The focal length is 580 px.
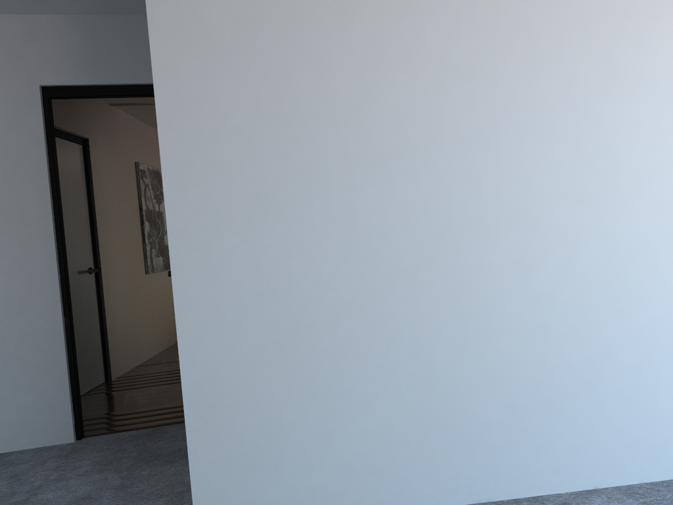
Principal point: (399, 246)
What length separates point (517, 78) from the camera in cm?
223

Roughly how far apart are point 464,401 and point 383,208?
0.81 meters

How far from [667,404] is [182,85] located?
7.32 ft

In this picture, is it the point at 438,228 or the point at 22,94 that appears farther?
the point at 22,94

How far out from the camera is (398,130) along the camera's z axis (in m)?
2.19

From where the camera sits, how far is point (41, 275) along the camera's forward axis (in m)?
3.36

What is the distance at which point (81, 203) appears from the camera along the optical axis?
4.81 m

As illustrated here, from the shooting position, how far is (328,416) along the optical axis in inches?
86.2

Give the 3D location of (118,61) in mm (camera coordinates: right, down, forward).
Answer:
(-1678, -1105, 3450)

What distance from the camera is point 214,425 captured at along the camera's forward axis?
2153mm

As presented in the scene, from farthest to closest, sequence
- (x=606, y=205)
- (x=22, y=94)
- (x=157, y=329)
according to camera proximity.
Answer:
(x=157, y=329) > (x=22, y=94) > (x=606, y=205)

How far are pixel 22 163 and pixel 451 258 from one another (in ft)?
8.78

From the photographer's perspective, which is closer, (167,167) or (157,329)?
(167,167)

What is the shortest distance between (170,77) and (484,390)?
5.44ft

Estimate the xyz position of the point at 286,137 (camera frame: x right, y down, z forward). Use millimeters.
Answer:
(-424, -409, 2155)

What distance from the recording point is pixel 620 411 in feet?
7.49

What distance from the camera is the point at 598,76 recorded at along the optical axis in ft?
7.39

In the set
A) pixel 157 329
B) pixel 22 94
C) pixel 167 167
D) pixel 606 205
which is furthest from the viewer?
pixel 157 329

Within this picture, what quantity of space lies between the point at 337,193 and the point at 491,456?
3.86 feet

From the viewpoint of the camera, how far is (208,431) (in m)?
2.15

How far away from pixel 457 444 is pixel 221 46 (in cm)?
174

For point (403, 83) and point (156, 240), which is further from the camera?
point (156, 240)

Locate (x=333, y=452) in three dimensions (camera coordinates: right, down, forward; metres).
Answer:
(-0.25, 0.78, 2.19)
